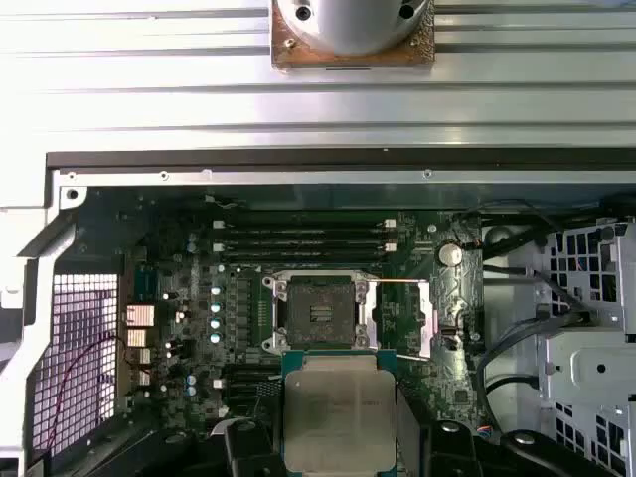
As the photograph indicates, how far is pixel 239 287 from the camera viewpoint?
0.343 m

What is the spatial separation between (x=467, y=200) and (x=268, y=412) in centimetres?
24.7

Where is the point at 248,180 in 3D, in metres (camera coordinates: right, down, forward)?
(-0.035, -0.032, 0.205)

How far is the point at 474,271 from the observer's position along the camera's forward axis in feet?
1.138

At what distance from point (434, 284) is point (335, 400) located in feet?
0.726

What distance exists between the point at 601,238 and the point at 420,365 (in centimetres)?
17.1

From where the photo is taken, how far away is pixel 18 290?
0.711 ft

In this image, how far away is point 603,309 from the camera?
282mm

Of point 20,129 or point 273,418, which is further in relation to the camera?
point 20,129

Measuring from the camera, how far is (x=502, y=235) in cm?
36.4

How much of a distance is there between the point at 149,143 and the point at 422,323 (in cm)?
30.9

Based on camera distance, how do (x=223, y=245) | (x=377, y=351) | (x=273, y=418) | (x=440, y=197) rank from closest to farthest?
(x=273, y=418), (x=377, y=351), (x=440, y=197), (x=223, y=245)

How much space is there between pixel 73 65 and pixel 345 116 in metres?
0.279

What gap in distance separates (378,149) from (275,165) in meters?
0.053

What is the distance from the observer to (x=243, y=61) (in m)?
0.388

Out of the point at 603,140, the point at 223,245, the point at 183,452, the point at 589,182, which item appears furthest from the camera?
the point at 603,140

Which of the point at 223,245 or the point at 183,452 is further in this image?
the point at 223,245

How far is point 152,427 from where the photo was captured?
32.9 cm

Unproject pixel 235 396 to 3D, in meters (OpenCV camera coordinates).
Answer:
(-0.070, 0.132, 0.338)

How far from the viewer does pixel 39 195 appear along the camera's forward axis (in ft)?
0.685

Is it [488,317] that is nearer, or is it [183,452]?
[183,452]

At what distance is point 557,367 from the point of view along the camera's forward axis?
0.260m

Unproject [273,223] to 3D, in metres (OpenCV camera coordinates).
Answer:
(-0.037, -0.017, 0.352)
